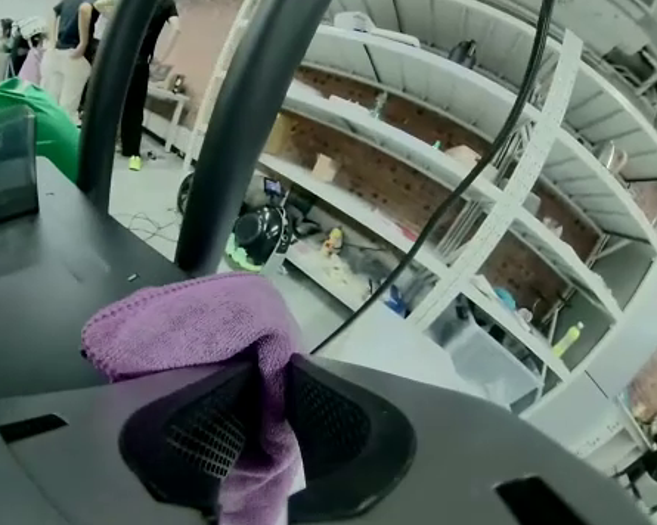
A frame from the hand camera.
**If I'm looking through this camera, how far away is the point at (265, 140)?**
15.4cm

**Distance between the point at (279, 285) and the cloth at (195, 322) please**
123.4cm

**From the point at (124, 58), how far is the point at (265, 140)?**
21.0cm

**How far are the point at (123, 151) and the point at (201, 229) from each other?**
248.2cm

